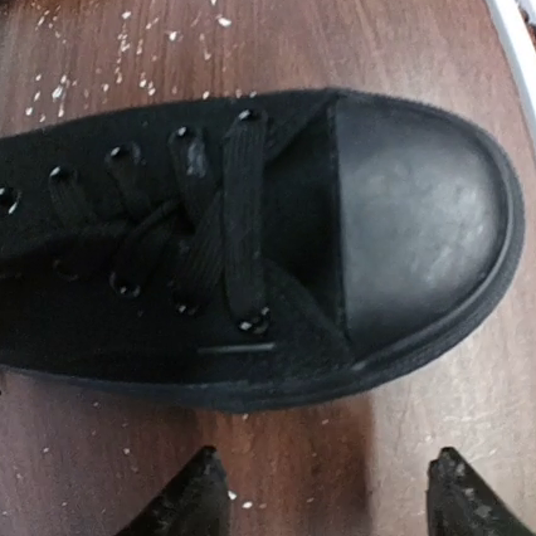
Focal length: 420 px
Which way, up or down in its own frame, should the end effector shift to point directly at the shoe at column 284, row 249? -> up
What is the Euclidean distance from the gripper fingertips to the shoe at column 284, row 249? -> 5.4 cm
